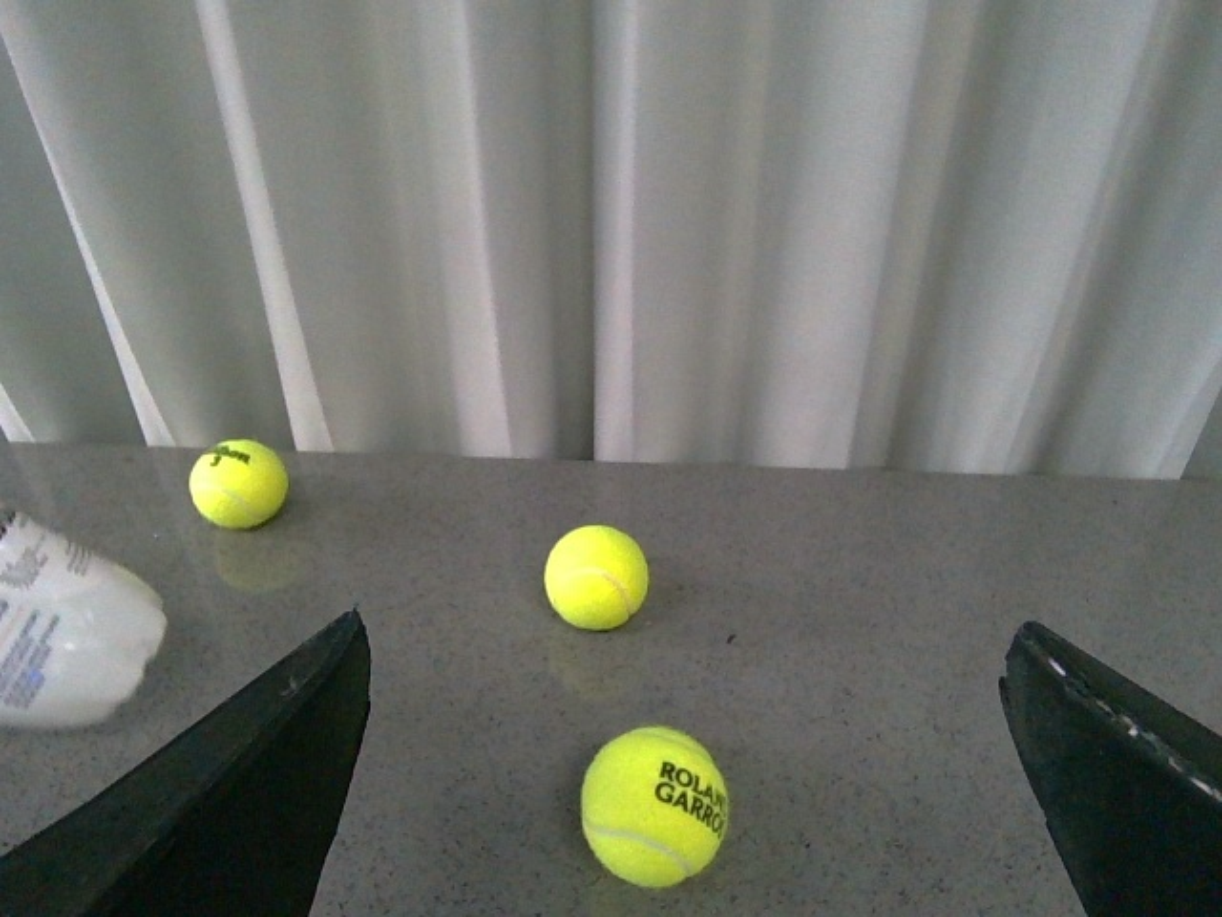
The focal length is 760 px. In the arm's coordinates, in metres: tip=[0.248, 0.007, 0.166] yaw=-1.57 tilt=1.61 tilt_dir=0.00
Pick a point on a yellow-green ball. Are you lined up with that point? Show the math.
Yellow-green ball: at (655, 801)
Spot straight below the gripper: below the picture
Offset right in the picture ≈ 0.005 m
Offset up in the picture ≈ 0.140 m
Picture right, in the arm's axes = (cos(yaw), sin(yaw)) = (cos(-1.57), sin(-1.57)) = (0.001, -1.000)
Picture up, in the arm's axes = (-sin(yaw), cos(yaw)) = (1.000, 0.001)
Move = offset right × picture right + offset up × picture up = 0.005 × (0.001, -1.000) + 0.140 × (1.000, 0.001) = (0.140, -0.005) m
Goal = tip + move = (0.248, 0.007) + (0.140, -0.005) = (0.388, 0.002) m
Distance to move = √(0.140² + (-0.005)²) = 0.140 m
Lined up (within 0.02 m)? 0.140 ≥ 0.02, so no
